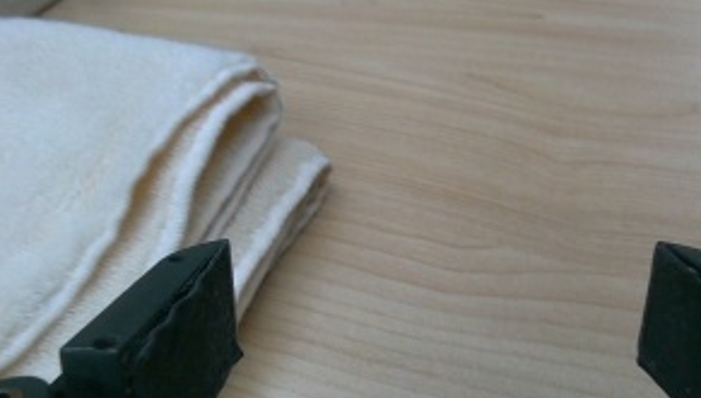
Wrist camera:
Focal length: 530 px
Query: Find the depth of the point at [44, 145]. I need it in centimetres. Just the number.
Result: 17.2
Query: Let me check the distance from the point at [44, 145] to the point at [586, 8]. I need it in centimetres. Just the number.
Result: 25.0
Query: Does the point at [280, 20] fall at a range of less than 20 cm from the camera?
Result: no
